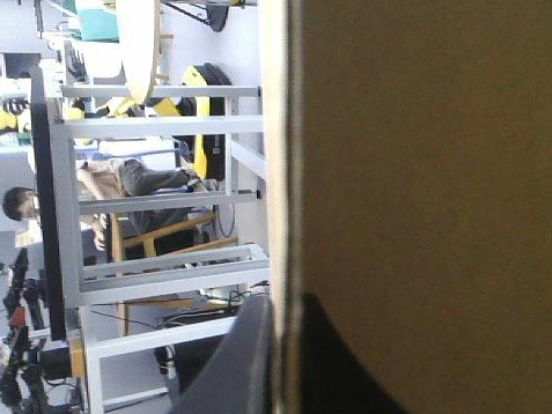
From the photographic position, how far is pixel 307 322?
0.102 meters

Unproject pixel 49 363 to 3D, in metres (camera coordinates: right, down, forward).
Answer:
(-0.710, 0.491, 1.830)

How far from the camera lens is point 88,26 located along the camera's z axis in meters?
2.707

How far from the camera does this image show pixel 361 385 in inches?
3.25

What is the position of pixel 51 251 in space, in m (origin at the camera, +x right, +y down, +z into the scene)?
(-0.641, 0.127, 1.652)

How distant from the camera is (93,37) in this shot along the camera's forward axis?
2.736m

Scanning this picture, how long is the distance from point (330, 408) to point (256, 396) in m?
0.010

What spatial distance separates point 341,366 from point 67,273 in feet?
5.850

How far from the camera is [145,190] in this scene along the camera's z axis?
10.919 ft

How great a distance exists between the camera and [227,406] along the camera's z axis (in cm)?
7.8

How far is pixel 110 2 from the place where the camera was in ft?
8.786

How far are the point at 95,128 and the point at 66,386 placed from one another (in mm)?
893

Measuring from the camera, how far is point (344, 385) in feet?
0.271

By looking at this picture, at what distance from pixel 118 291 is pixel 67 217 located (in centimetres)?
29.2

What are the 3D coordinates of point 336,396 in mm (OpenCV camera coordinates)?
(8, 26, 80)

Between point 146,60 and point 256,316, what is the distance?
1.907m

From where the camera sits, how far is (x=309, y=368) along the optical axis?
8.8 centimetres

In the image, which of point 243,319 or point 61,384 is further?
point 61,384
